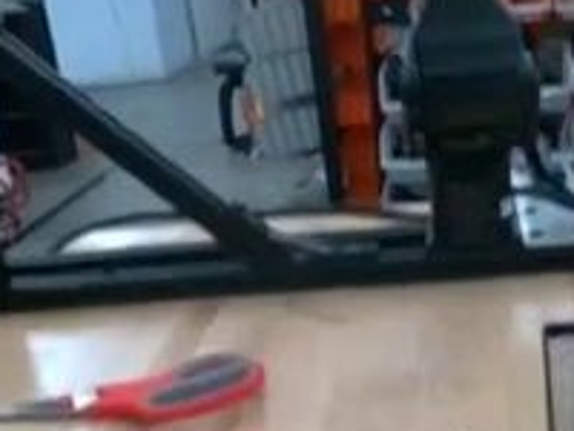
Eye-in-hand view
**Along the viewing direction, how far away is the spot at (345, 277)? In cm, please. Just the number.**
64.4

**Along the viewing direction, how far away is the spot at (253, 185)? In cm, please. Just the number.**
310.2

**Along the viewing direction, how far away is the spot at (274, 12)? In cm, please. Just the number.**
271.1

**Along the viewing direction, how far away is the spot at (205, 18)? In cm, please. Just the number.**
506.7

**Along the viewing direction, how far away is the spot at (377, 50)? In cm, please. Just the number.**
241.5

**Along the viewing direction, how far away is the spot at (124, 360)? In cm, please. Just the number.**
58.0

